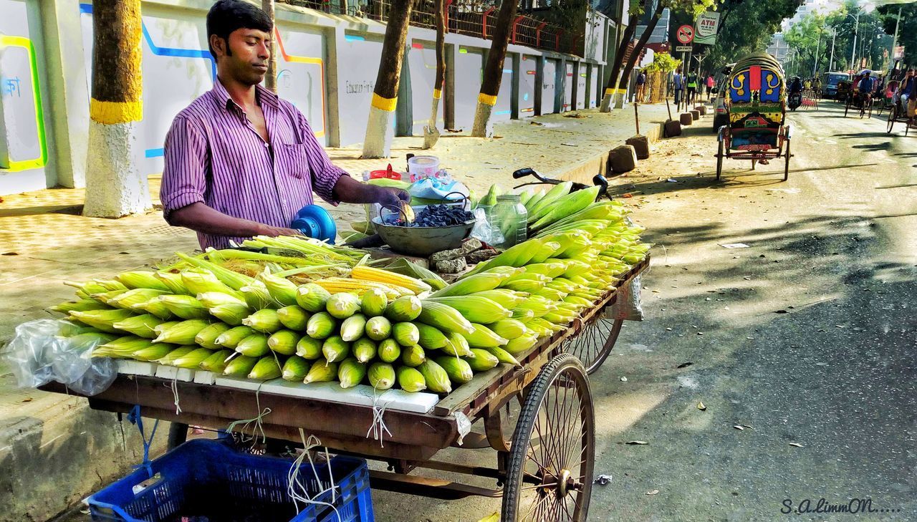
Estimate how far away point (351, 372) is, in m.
1.781
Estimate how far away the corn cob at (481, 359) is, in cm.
196.4
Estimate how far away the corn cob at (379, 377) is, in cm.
176.6
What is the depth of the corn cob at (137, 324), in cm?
192.6
